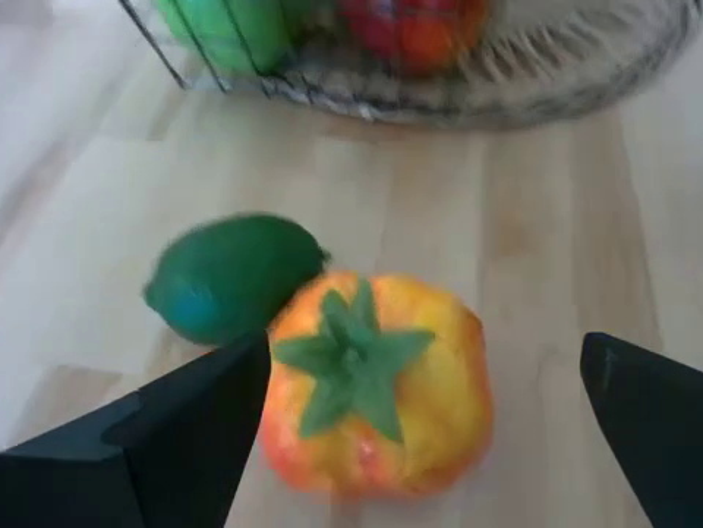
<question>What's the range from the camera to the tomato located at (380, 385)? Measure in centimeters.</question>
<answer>12.7 centimeters</answer>
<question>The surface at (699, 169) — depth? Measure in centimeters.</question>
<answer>22.5 centimeters</answer>
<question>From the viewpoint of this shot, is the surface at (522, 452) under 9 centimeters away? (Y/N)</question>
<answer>N</answer>
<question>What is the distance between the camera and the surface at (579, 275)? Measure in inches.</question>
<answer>8.0 inches</answer>
